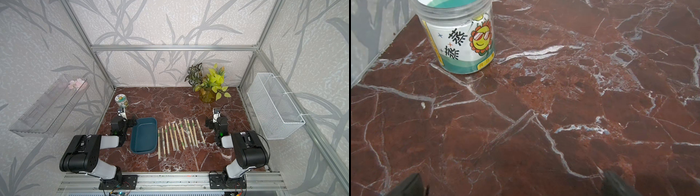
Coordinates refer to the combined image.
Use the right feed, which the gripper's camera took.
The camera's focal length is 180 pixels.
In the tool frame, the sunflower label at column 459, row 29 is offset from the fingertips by 53 millimetres to the left, 47 millimetres up and 125 millimetres forward.
